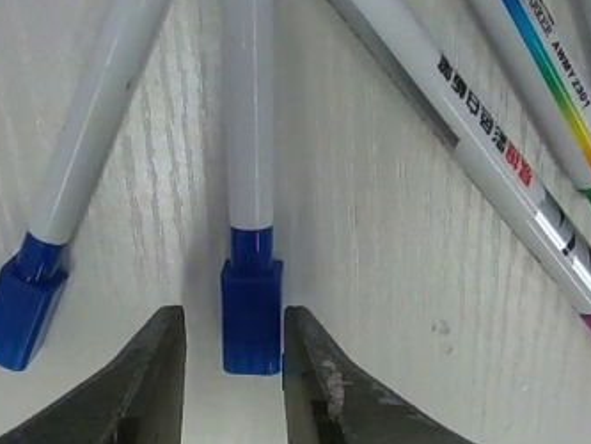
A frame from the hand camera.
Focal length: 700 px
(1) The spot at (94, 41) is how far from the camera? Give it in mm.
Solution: Close to 132 mm.
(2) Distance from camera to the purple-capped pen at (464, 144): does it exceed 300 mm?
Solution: no
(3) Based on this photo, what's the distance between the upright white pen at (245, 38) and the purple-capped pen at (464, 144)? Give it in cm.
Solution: Close to 4.6 cm.
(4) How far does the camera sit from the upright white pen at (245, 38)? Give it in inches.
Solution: 5.3 in or so.
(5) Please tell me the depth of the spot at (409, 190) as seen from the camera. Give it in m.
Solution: I'd say 0.145 m.
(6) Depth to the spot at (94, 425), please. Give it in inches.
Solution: Looks like 3.3 in.
